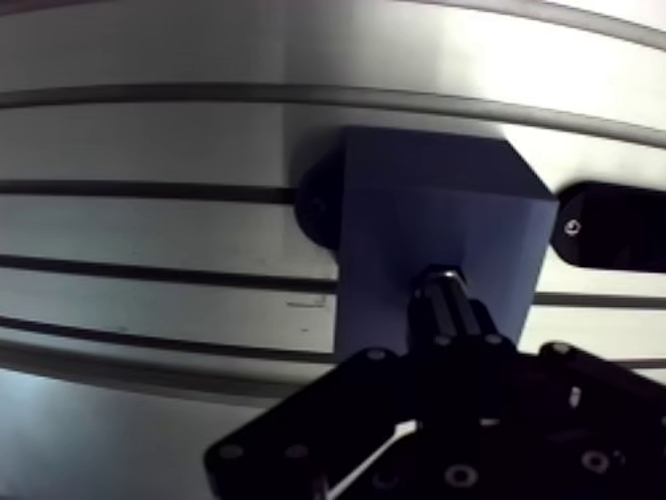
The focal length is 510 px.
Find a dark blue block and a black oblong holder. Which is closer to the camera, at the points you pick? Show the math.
Dark blue block: at (451, 205), depth ~ 16.7 cm
Black oblong holder: at (628, 228), depth ~ 21.5 cm
Comparison: 16.7 < 21.5
Answer: dark blue block
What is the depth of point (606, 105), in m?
0.215
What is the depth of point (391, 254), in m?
0.176
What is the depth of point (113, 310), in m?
0.278
